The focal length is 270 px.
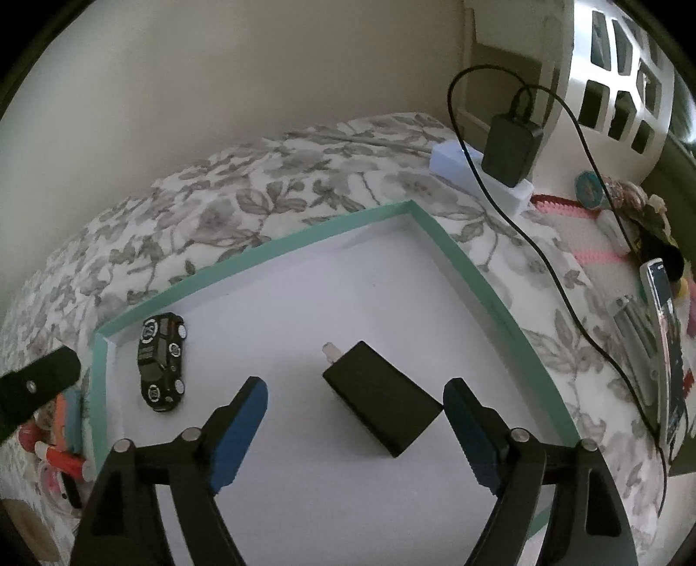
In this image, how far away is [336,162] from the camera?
0.283 m

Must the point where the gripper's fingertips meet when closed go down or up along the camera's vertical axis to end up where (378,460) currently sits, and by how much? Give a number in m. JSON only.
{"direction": "down", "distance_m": 0.047}

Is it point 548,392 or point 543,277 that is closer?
point 548,392

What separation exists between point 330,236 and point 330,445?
14.3 cm

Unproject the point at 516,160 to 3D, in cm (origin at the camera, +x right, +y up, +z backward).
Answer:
(14.8, 13.1, -18.1)

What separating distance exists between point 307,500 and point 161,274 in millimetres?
231

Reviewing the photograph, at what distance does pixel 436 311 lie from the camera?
174 millimetres

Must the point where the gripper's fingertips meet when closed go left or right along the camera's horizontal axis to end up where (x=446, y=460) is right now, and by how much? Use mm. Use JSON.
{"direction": "right", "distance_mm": 51}

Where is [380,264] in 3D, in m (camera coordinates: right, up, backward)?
(0.021, 0.032, -0.197)

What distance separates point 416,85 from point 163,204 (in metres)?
0.468

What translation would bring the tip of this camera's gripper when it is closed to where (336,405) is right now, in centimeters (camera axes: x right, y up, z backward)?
(-1.1, -2.0, -1.7)

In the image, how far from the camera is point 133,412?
0.474 ft

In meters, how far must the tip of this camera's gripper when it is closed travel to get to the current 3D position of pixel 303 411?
0.041

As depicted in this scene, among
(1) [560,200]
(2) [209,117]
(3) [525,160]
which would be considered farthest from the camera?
(2) [209,117]

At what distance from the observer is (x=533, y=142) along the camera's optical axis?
0.158 m

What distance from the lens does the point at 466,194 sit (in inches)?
9.53

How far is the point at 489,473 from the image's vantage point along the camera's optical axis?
2.44 inches

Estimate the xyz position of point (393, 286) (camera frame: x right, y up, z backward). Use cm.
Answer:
(2.8, 1.4, -18.6)

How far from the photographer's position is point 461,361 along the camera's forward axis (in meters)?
0.155

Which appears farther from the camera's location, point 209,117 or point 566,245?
point 209,117

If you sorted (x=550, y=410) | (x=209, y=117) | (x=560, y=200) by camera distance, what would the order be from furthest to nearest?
1. (x=209, y=117)
2. (x=560, y=200)
3. (x=550, y=410)

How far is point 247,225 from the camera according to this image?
0.235m

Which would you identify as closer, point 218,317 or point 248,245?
point 218,317

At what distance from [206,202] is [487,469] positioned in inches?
13.42

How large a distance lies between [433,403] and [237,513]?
130 mm

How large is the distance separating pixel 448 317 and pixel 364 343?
0.075 meters

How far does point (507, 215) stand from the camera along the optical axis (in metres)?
0.223
